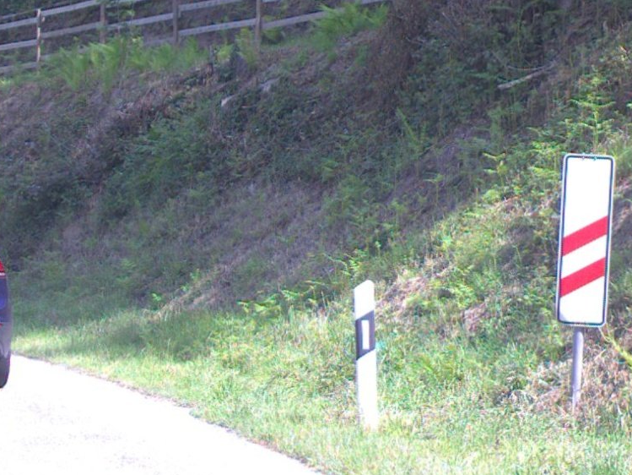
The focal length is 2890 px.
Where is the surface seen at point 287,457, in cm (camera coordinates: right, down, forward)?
(-17, 130, 1727)

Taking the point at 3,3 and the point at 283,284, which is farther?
the point at 3,3

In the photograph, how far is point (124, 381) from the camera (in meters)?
23.3

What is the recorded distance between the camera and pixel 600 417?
54.3 ft

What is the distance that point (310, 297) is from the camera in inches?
1028

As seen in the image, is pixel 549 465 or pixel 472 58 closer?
pixel 549 465

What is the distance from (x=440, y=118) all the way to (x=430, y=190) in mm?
1738

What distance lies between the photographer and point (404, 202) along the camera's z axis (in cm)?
2644

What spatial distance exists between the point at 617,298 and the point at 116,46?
2523 centimetres

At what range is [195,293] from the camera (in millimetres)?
29583

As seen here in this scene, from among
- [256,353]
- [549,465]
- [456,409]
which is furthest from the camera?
[256,353]

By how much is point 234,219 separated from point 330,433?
13.1 meters

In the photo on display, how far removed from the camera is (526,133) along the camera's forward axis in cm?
2569

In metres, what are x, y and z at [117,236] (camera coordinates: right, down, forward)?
(-2.39, -0.02, 34.87)

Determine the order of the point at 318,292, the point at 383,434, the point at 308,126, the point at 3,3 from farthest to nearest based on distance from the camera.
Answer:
the point at 3,3, the point at 308,126, the point at 318,292, the point at 383,434

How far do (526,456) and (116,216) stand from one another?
66.9 feet

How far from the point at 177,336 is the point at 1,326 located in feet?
19.2

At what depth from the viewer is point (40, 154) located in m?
39.6

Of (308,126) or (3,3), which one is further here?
(3,3)

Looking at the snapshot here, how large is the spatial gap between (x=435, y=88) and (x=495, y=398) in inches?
417

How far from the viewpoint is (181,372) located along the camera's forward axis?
2310 centimetres

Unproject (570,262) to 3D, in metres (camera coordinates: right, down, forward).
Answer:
(1.82, 0.18, 20.64)

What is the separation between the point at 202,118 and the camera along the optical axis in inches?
1402
